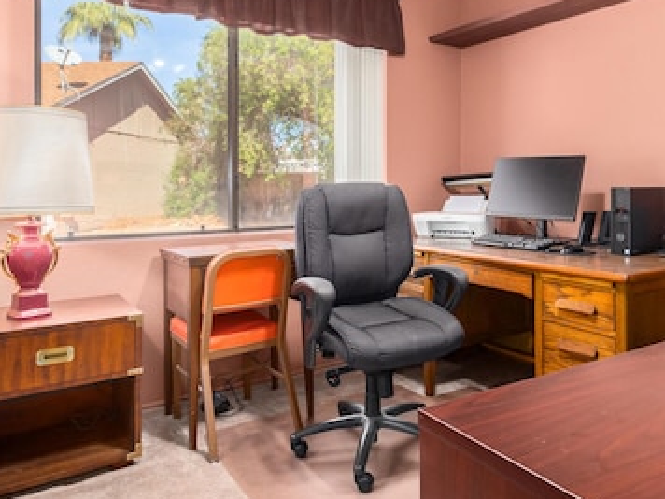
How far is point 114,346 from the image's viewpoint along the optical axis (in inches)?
91.0

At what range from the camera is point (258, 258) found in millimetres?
2466

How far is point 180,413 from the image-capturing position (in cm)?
284

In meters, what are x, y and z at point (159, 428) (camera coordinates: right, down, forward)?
(-0.75, 0.79, 2.70)

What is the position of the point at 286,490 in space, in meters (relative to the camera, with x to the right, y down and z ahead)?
(-0.15, 0.85, 2.14)

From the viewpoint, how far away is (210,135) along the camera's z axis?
3016 mm

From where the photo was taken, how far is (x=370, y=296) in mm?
2526

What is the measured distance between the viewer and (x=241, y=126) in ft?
10.1

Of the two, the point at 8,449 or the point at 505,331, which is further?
the point at 505,331

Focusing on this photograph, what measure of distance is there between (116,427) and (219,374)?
473mm

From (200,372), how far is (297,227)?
2.35ft

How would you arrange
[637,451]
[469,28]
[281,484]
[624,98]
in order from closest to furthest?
1. [637,451]
2. [281,484]
3. [624,98]
4. [469,28]

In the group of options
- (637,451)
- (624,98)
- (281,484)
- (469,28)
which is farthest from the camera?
(469,28)

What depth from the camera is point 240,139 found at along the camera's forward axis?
10.1ft

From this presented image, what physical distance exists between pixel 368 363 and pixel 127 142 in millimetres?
1681

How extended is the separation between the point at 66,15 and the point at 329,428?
2.18m

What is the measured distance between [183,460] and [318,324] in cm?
81

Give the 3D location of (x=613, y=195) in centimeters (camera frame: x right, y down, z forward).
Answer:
(126, -24, 235)

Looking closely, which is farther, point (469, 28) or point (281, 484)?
point (469, 28)

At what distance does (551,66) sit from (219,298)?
220 cm

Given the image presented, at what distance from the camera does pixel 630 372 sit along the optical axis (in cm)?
94

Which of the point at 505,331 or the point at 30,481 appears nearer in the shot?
the point at 30,481

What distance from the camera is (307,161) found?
10.9 feet
